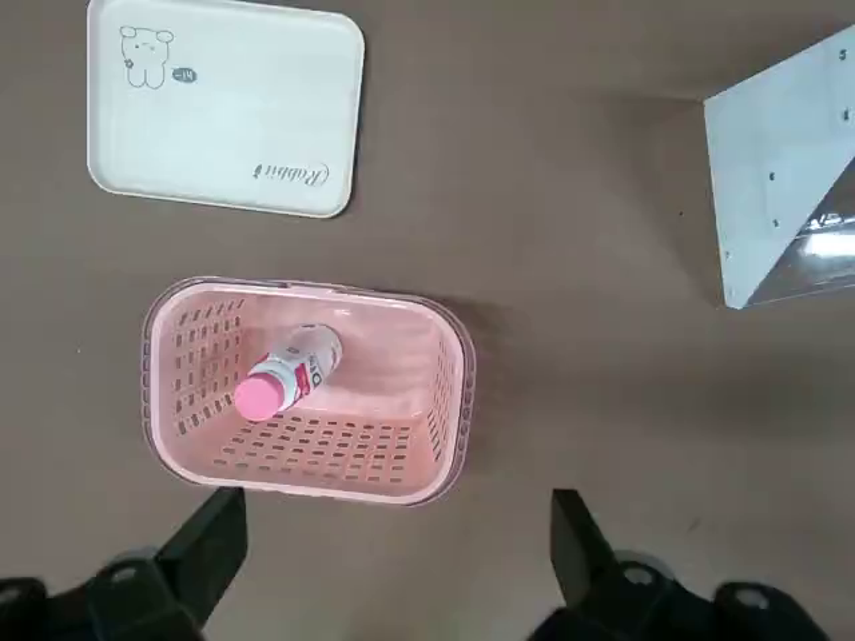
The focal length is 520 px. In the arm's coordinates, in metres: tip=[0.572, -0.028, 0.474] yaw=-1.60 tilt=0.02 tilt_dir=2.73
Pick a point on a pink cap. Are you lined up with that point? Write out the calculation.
Pink cap: pixel (259, 394)
Where the gripper would land: (433, 311)
Error right in the picture ≈ -0.141 m
Error up in the picture ≈ -0.045 m
Picture right, in the arm's axes = (cos(yaw), sin(yaw)) = (cos(-1.60), sin(-1.60)) = (-0.029, -1.000)
Picture up, in the arm's axes = (-sin(yaw), cos(yaw)) = (1.000, -0.029)
Move = error right × picture right + error up × picture up = -0.141 × (-0.029, -1.000) + (-0.045) × (1.000, -0.029) = (-0.041, 0.142) m
New position = tip + move = (0.572, -0.028) + (-0.041, 0.142) = (0.531, 0.114) m
Distance to move = √((-0.041)² + 0.142²) = 0.148 m
Lined up (within 0.02 m)? 0.148 ≥ 0.02, so no
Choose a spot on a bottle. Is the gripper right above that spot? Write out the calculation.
Bottle: pixel (301, 359)
Where the gripper would land: (433, 311)
Error right in the picture ≈ -0.123 m
Error up in the picture ≈ -0.030 m
Picture right, in the arm's axes = (cos(yaw), sin(yaw)) = (cos(-1.60), sin(-1.60)) = (-0.029, -1.000)
Picture up, in the arm's axes = (-sin(yaw), cos(yaw)) = (1.000, -0.029)
Move = error right × picture right + error up × picture up = -0.123 × (-0.029, -1.000) + (-0.030) × (1.000, -0.029) = (-0.026, 0.124) m
New position = tip + move = (0.572, -0.028) + (-0.026, 0.124) = (0.546, 0.096) m
Distance to move = √((-0.026)² + 0.124²) = 0.127 m
Lined up (within 0.02 m)? 0.127 ≥ 0.02, so no
